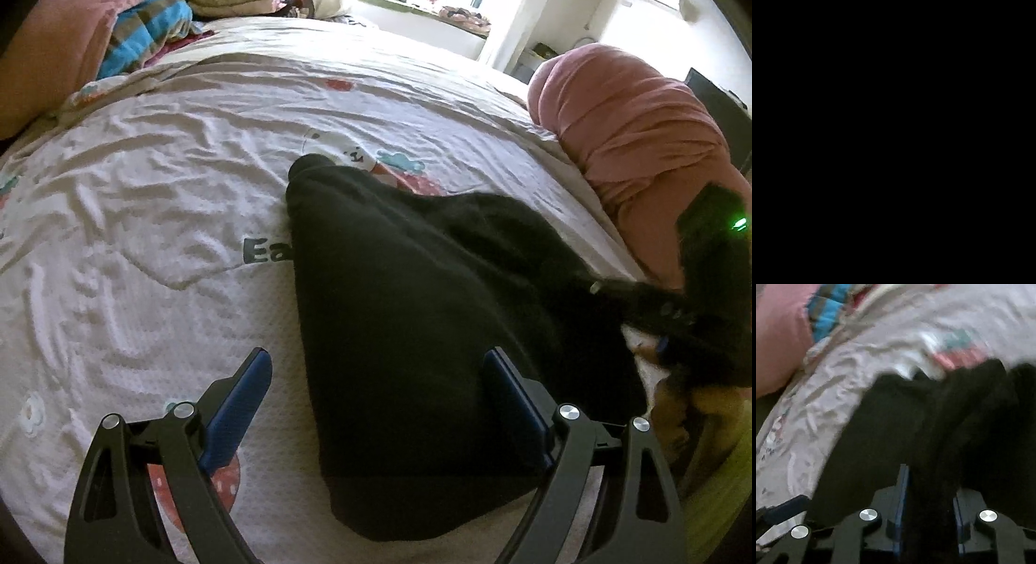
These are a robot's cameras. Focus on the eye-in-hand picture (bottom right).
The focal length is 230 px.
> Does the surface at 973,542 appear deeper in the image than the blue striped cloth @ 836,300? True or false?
false
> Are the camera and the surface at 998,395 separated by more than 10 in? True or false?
false
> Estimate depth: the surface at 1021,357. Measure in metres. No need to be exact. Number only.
0.19
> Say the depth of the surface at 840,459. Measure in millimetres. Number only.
224
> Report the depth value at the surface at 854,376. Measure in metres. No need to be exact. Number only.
0.43
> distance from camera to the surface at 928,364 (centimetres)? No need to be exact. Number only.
28
